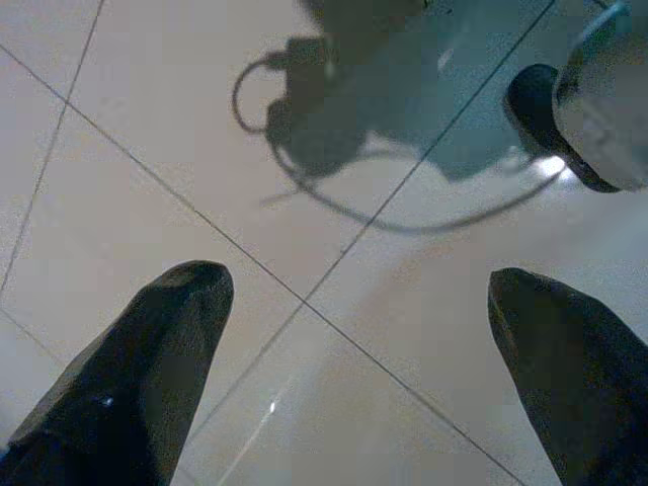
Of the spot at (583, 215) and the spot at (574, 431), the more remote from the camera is the spot at (583, 215).
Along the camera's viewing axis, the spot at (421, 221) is 60.2 cm out.
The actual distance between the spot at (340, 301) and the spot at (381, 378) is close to 14.9 cm.
